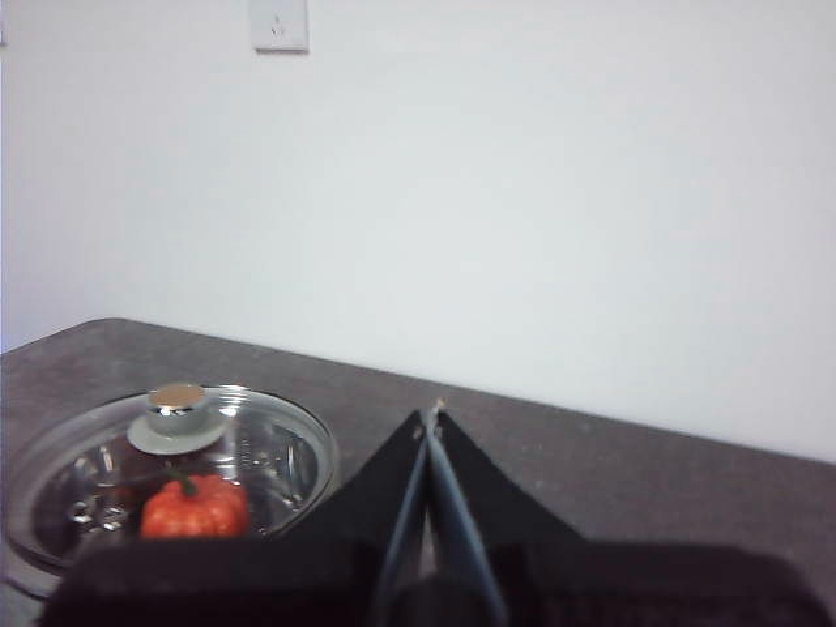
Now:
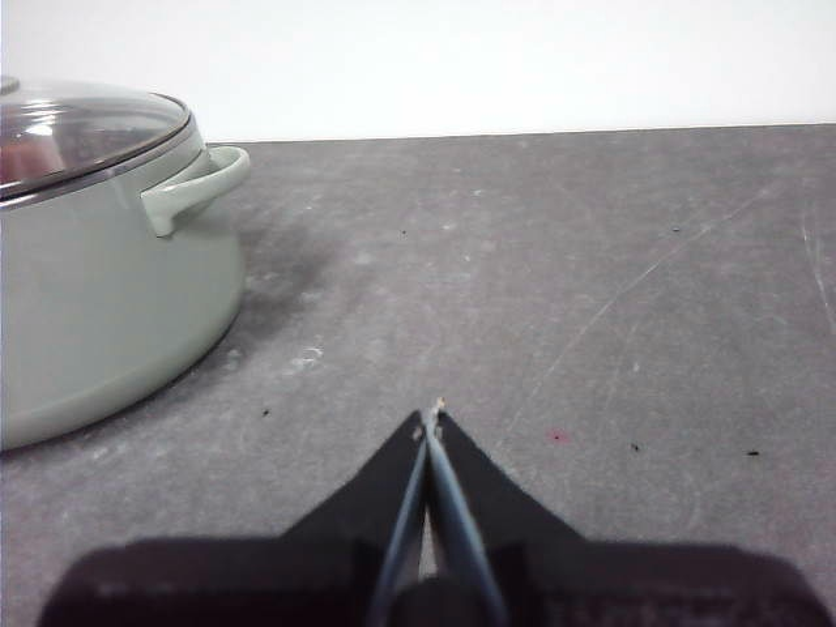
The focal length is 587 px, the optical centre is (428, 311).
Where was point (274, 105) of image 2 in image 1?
[384, 339]
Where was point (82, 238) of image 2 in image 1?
hidden
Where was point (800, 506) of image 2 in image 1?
out of view
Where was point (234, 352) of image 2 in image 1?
out of view
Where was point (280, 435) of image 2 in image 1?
out of view
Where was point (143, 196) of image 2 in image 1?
hidden
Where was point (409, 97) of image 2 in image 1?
[497, 359]
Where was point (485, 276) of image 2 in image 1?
hidden
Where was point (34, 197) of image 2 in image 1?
hidden
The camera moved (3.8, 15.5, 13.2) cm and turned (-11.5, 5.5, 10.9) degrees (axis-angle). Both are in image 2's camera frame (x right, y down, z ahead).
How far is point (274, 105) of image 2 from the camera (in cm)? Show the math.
In image 1: (384, 339)
Lens distortion: small
With the camera's turn undone = (384, 339) rotated by (11.5, -5.5, -10.9) degrees = (321, 234)
Disparity in y = 234 - 105 = 129 px
Pixels from centre = 234 - 311 = -77 px
Depth = (focal length * move down - pixels from centre * move ahead) / disparity = (587 * 15.5 - (-77) * 13.2) / 129 = (9098.5 - (-1016.4)) / 129 = 10114.9 / 129 = 78.4 cm
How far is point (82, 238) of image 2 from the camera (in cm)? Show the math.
In image 1: hidden, so can't triangulate
Depth ~ 27.3 cm
